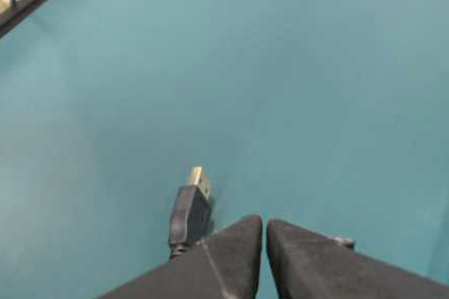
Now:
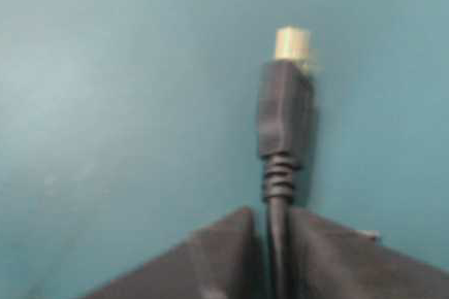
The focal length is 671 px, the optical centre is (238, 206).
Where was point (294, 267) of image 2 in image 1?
moved
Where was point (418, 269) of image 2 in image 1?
on the gripper
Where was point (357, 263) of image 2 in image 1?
on the gripper
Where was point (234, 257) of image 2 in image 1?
on the gripper
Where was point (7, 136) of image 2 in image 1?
out of view
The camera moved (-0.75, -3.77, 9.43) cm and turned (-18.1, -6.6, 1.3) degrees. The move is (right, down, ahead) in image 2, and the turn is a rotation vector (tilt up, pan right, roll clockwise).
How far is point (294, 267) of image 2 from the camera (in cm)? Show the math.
Match in image 1: it moved, so can't triangulate
Depth by eye ≈ 13.5 cm
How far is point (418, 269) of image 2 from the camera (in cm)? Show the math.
Match in image 1: it moves with the camera, so can't triangulate
Depth by eye ≈ 10.8 cm
